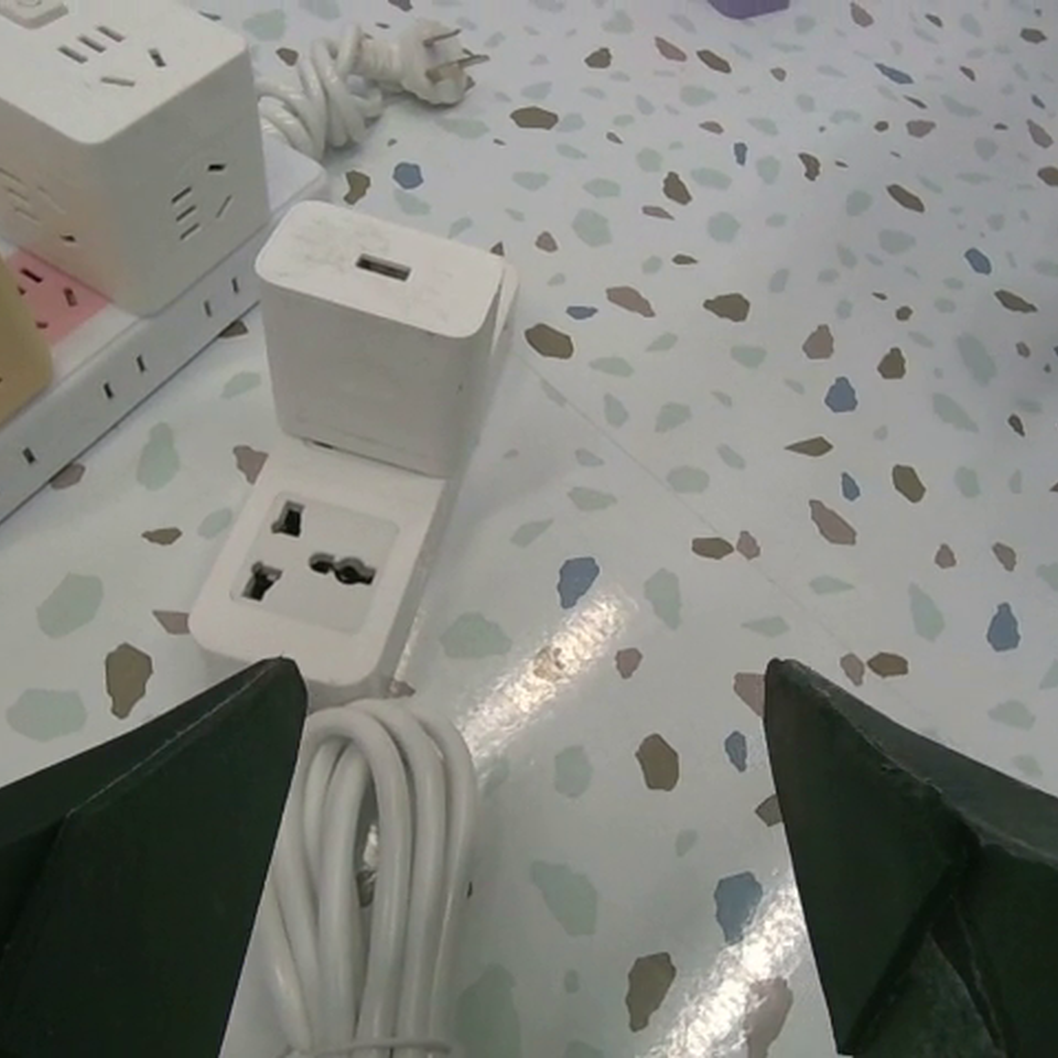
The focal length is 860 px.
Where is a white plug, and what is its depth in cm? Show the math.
Pixel: (380, 309)
Endpoints: (263, 306), (490, 372)
Span in pixels = √((490 − 263)² + (372 − 306)²) = 236 px
Real span ≈ 5.5 cm
Depth = focal length × real span / span in pixels = 860 × 5.5 / 236 = 20.0 cm
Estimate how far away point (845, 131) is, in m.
0.417
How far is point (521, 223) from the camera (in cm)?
34.2
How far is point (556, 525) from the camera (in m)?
0.276
